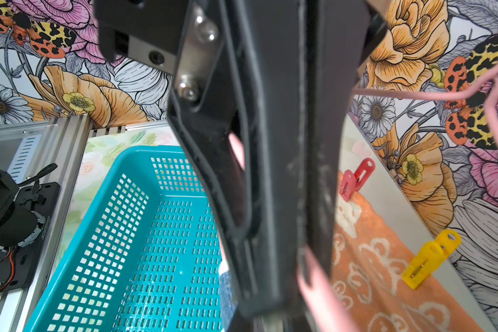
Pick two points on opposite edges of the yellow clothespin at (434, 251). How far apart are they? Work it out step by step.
True size: about 5.5 cm
Endpoints: (405, 282), (455, 231)
Apparent size = sqrt((455 - 405)^2 + (282 - 231)^2) = 71 px
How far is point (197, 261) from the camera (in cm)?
39.4
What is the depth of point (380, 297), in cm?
24.5
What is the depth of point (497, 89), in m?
0.320
